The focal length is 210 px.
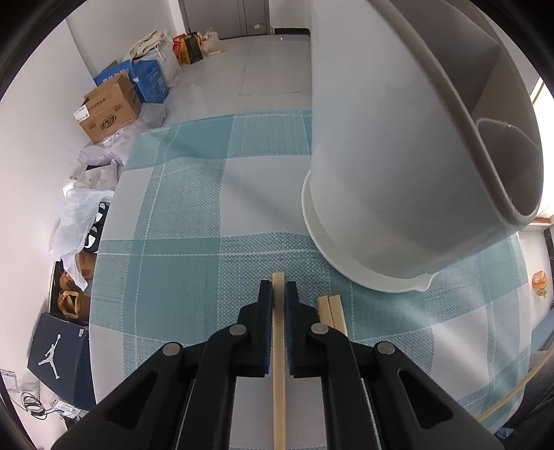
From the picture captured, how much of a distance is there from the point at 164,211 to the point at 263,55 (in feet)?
5.185

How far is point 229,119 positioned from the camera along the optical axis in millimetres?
188

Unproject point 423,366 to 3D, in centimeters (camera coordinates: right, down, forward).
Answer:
(9.8, 8.7, 9.7)

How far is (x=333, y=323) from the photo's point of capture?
0.357 feet

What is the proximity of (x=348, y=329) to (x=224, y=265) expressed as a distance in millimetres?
86

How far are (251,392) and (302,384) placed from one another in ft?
0.099

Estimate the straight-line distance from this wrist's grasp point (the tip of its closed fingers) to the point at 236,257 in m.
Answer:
0.033

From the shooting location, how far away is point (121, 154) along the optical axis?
629 mm

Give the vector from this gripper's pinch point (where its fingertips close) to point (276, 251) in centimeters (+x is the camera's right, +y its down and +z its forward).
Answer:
(0.0, -2.5, 0.3)

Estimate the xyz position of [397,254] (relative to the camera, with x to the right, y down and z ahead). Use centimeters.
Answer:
(4.7, 0.7, 7.3)

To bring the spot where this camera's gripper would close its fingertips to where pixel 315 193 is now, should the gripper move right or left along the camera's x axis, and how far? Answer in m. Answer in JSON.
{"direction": "right", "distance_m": 0.020}

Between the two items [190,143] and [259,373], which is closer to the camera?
[259,373]

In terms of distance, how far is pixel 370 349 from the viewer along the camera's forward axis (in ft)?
0.229

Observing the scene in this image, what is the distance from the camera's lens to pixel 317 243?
0.396ft

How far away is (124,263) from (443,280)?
9.35 inches

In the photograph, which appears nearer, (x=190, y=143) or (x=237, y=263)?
(x=237, y=263)

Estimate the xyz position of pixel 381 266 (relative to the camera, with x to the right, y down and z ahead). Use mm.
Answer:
(49, 14, 92)

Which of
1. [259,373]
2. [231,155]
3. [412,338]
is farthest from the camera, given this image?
[231,155]

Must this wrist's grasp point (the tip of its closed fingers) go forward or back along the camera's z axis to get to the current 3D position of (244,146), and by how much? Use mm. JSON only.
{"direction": "forward", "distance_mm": 40}

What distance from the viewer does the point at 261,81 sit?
0.926m

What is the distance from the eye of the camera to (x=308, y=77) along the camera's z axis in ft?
3.063

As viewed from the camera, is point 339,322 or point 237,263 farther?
point 237,263

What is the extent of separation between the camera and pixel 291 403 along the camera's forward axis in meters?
0.096

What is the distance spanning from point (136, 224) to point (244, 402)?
0.148 metres

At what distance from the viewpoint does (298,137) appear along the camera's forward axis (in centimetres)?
17.5

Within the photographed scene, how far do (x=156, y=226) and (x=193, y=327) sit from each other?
79 mm

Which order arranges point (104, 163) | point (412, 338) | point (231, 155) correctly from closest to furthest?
point (412, 338) < point (231, 155) < point (104, 163)
